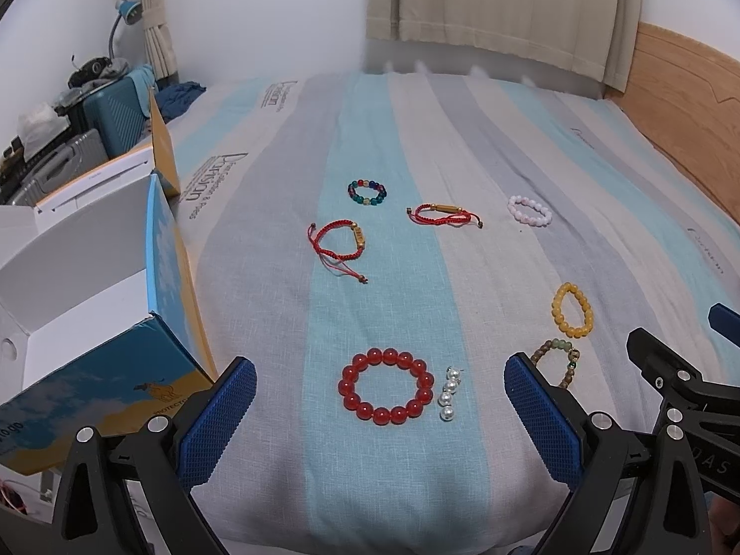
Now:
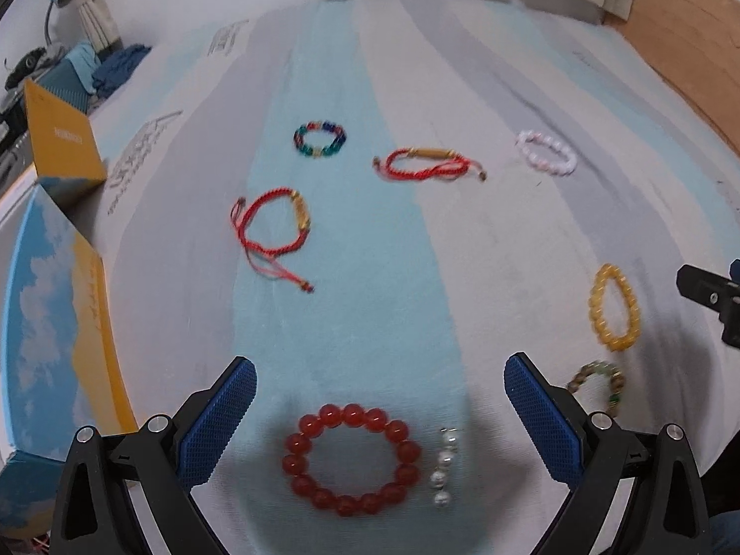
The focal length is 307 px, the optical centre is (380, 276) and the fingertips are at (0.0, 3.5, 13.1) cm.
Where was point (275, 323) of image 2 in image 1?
[340, 300]
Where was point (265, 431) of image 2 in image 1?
[327, 365]
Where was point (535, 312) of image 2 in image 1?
[512, 307]
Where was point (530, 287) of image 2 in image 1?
[509, 292]
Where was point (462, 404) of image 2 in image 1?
[462, 354]
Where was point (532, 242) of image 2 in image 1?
[512, 267]
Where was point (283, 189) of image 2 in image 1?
[346, 221]
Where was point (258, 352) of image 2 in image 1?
[328, 316]
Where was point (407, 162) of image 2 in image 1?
[429, 213]
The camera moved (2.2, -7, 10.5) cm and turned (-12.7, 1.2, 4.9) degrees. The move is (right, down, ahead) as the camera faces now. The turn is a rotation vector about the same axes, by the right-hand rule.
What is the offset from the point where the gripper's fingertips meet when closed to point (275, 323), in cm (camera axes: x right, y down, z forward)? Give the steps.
In image 1: (340, 300)
Lens distortion: small
Without the rotation = (340, 300) rotated by (12.7, -1.2, -4.9) degrees = (332, 235)
Shift in y = 235 - 323 = -88 px
Pixels from centre = 235 - 276 = -41 px
Depth = (focal length × move down - pixels from centre × move ahead) / shift = (307 × (-7) - (-41) × 10.5) / (-88) = (-2149 - (-430.5)) / (-88) = -1718.5 / (-88) = 19.5 cm
Right of the camera ≈ -7.0 cm
Down from the camera ≈ 3.2 cm
From the fingertips = (right, down, depth) - fingertips = (-7.0, 3.2, 19.5) - (0.0, 3.5, 13.1) = (-7.0, -0.3, 6.4) cm
Between the fingers? no
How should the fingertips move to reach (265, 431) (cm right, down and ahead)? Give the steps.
In image 1: (327, 365)
Lens distortion: too large to triangulate
Depth by eye ≈ 15.4 cm
Right of the camera ≈ -6.8 cm
Down from the camera ≈ 9.1 cm
From the fingertips = (right, down, depth) - fingertips = (-6.8, 9.1, 15.4) - (0.0, 3.5, 13.1) = (-6.8, 5.6, 2.3) cm
Between the fingers? no
